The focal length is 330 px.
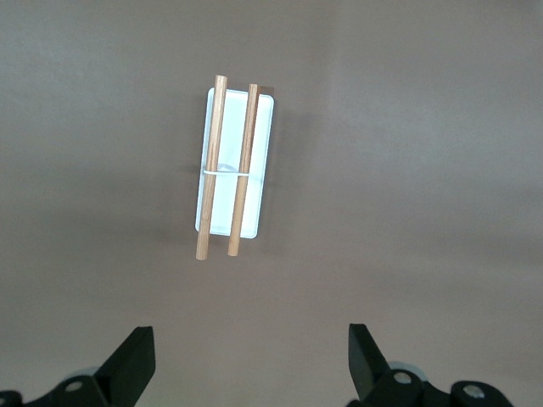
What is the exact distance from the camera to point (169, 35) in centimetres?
51.0

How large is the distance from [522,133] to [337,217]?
350 mm

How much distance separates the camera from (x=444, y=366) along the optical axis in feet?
2.12

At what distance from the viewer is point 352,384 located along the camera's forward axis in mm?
644

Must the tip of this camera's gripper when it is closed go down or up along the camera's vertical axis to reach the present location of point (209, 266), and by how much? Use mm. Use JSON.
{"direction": "down", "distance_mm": 44}

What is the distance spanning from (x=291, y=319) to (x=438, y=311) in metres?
0.28

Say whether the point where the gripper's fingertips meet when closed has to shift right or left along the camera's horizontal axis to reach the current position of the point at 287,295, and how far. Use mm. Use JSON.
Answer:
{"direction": "right", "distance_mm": 34}

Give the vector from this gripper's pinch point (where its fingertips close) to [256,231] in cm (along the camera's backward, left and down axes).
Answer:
(-40.1, 2.0, -2.1)

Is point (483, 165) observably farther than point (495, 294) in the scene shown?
No

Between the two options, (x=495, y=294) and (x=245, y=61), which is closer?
(x=245, y=61)

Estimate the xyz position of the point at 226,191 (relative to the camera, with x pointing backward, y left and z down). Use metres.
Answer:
(-0.542, 0.078, -0.026)

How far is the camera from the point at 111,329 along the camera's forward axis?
600mm

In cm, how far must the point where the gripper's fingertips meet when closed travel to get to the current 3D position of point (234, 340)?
49.2

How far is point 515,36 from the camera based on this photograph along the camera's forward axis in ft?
1.75

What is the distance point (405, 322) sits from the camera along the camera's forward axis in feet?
2.04

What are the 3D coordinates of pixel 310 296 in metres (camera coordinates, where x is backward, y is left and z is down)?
(-0.604, -0.068, 0.164)

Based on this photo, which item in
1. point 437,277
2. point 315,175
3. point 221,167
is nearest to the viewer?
point 221,167

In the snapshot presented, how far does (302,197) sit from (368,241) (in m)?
0.14

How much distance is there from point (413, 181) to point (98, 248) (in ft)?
1.84

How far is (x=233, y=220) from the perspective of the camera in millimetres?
465

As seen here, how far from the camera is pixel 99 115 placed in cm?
52.8

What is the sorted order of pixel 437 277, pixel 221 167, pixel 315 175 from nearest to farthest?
1. pixel 221 167
2. pixel 315 175
3. pixel 437 277

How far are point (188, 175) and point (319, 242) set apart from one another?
0.834 feet

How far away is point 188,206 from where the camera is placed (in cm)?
56.3

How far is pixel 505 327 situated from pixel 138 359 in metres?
0.73

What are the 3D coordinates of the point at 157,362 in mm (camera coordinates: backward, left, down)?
(-616, 220, 294)

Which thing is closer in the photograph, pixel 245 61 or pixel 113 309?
pixel 245 61
